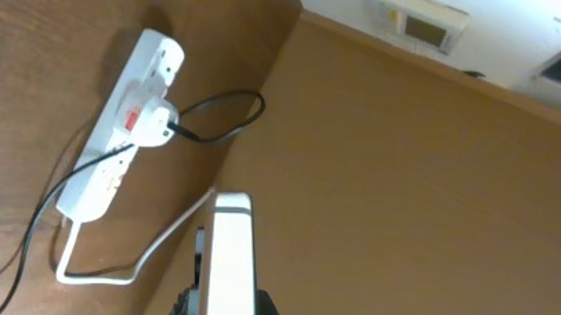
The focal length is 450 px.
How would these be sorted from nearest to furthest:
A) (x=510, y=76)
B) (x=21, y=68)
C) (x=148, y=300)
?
(x=21, y=68) → (x=510, y=76) → (x=148, y=300)

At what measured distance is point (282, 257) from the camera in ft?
2.599

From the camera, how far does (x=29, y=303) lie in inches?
18.56

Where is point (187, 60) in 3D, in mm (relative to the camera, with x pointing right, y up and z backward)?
(-113, 117, -530)

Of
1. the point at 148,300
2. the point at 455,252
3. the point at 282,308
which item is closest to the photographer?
the point at 455,252

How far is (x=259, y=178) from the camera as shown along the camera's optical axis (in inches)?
32.18

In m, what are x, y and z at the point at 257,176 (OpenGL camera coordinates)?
(-0.043, -0.034, -0.819)

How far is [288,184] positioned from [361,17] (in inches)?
11.96

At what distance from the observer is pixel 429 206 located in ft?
2.461

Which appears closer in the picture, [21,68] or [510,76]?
[21,68]

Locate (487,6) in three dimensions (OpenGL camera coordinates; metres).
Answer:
(0.220, 0.163, -0.503)

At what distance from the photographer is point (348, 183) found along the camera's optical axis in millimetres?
781

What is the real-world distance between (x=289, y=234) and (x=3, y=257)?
0.486 m

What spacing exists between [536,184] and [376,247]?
25.7 centimetres

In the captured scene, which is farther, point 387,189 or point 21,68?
point 387,189

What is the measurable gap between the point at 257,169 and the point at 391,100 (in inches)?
10.24

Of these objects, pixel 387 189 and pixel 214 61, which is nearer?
pixel 214 61

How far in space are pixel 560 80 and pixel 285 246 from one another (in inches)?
19.93

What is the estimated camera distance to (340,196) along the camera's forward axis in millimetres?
781

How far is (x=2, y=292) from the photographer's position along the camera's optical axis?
0.416m

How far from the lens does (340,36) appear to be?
80.9 centimetres

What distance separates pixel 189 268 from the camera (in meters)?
0.837

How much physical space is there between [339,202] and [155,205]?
0.312 m
